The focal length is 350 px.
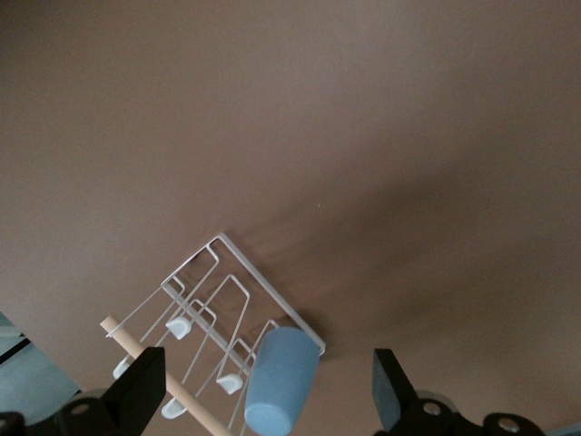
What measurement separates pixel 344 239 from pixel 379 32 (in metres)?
0.236

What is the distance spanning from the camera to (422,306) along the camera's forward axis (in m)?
0.462

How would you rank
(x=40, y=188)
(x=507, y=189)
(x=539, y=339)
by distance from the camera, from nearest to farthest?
(x=507, y=189)
(x=539, y=339)
(x=40, y=188)

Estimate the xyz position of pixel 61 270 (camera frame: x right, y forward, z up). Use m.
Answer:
(-0.369, 0.554, -0.077)

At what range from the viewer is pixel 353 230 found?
0.442 m

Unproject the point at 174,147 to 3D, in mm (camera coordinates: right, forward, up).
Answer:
(-151, 446, 95)

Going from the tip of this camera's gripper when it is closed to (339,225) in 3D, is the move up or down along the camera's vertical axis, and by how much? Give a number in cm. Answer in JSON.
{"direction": "up", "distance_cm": 5.8}

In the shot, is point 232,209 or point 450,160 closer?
point 450,160

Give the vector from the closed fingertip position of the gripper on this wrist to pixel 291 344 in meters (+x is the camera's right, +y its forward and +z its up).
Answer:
(0.009, 0.260, -0.086)

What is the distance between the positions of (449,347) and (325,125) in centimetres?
34.0

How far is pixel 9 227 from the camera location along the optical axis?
54.3 centimetres

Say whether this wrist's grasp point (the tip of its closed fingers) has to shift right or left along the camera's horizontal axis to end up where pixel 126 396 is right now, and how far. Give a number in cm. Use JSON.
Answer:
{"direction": "left", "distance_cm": 4.5}

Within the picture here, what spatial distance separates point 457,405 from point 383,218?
311 millimetres

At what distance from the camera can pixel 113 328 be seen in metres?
0.341

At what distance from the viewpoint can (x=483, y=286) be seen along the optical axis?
43.7 cm

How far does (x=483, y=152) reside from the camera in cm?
38.3

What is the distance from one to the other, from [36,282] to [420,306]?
0.600 m

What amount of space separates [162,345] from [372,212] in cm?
40.0

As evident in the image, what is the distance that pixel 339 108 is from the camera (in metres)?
0.394

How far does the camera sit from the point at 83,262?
54.0cm

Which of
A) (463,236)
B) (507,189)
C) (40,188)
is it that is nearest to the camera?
(507,189)

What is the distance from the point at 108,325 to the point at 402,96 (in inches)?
15.06

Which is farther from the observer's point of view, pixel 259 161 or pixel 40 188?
pixel 40 188

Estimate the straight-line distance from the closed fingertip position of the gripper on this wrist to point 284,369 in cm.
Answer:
25.2

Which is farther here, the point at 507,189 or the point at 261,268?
the point at 261,268

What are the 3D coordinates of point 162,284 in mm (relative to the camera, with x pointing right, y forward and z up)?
(-193, 517, -92)

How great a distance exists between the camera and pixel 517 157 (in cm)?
37.9
